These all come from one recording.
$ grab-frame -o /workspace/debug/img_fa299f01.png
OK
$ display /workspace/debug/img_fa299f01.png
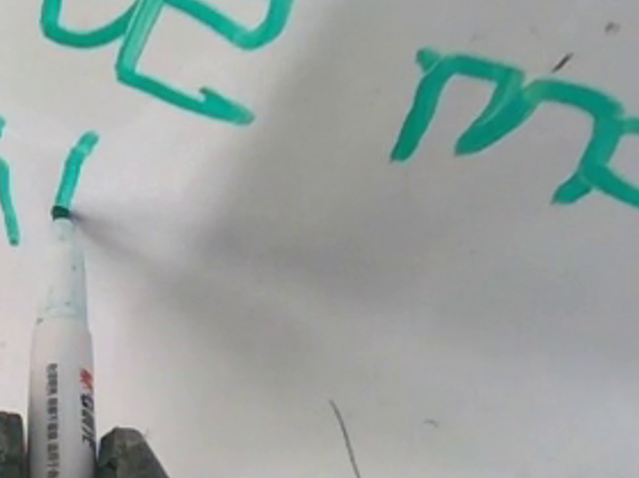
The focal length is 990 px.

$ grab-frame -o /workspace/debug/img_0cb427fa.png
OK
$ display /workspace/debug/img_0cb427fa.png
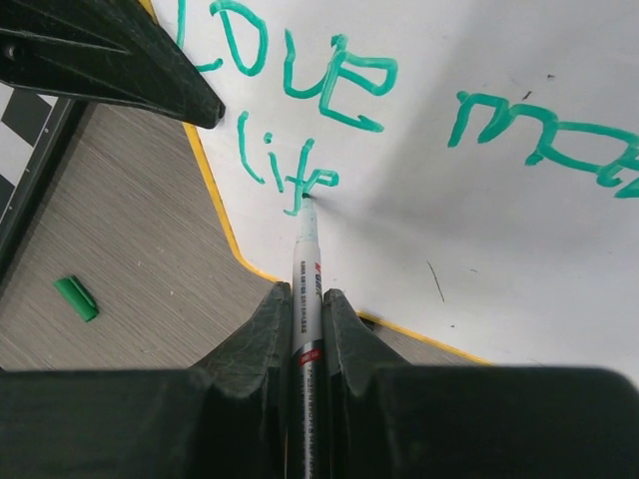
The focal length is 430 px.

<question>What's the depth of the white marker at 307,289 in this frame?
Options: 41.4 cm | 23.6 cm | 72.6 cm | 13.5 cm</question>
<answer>13.5 cm</answer>
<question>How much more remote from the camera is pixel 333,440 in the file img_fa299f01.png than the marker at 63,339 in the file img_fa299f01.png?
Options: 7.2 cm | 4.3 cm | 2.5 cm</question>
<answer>7.2 cm</answer>
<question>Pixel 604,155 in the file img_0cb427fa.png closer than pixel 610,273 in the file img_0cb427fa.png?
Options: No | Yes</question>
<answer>Yes</answer>
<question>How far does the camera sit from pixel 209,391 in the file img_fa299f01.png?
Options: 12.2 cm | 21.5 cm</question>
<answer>21.5 cm</answer>
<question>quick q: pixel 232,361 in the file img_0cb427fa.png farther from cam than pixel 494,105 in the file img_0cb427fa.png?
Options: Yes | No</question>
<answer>No</answer>
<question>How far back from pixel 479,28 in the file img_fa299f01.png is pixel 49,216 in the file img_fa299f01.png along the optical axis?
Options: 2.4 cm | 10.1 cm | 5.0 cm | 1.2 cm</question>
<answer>5.0 cm</answer>
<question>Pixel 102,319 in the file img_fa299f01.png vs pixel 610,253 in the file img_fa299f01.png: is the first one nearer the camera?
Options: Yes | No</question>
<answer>No</answer>
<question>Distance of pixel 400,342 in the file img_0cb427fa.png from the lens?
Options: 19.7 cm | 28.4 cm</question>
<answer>28.4 cm</answer>
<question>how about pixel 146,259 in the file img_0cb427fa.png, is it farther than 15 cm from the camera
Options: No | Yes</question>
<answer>Yes</answer>
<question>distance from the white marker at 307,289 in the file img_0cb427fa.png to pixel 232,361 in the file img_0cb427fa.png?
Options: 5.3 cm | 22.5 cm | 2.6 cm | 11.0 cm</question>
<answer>5.3 cm</answer>
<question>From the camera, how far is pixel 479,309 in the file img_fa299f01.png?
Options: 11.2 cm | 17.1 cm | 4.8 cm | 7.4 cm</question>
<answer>17.1 cm</answer>
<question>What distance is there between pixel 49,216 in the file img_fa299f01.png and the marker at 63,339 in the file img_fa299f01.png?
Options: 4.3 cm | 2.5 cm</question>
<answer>4.3 cm</answer>
